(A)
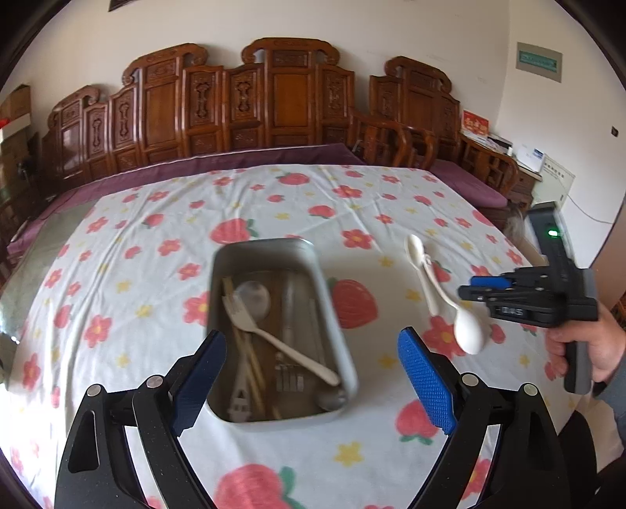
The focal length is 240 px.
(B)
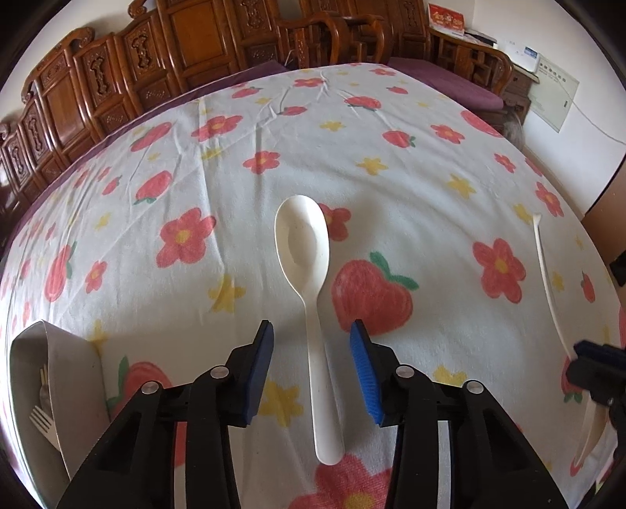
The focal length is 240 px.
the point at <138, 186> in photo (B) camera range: 0.212m
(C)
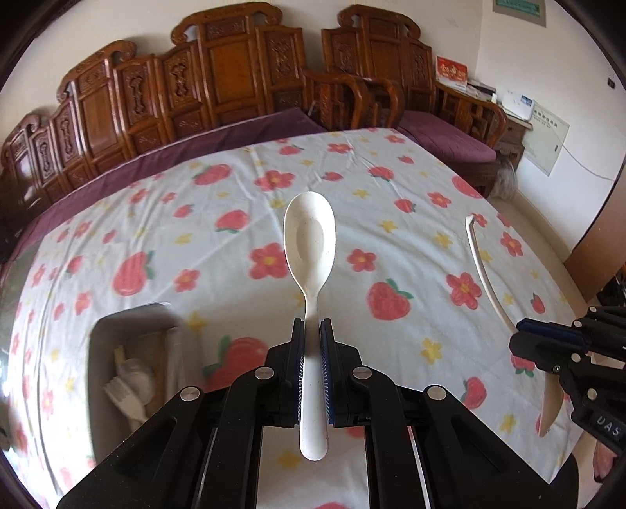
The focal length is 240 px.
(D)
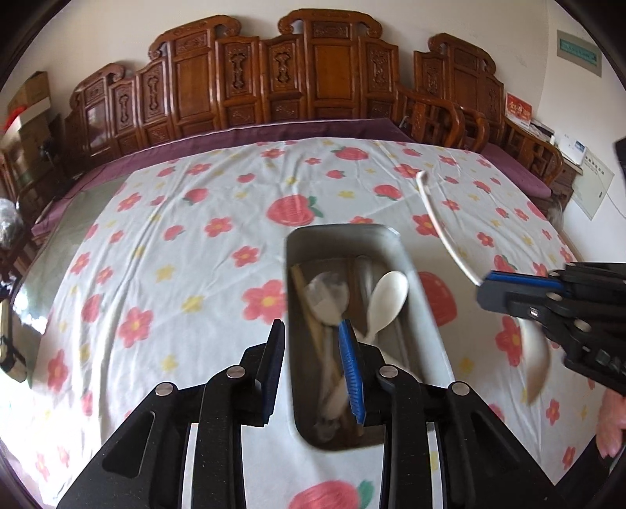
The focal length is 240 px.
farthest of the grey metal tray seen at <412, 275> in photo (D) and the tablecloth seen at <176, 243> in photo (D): the tablecloth
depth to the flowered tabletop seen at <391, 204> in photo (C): 0.354m
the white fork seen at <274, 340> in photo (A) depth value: 0.240m
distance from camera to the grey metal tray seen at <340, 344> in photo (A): 0.209m
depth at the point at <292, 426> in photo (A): 0.170m
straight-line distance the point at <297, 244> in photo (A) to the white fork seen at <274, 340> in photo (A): 0.123m
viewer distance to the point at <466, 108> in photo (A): 1.183m
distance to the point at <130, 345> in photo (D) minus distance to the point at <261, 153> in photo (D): -0.291m
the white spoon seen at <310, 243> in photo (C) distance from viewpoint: 0.147m
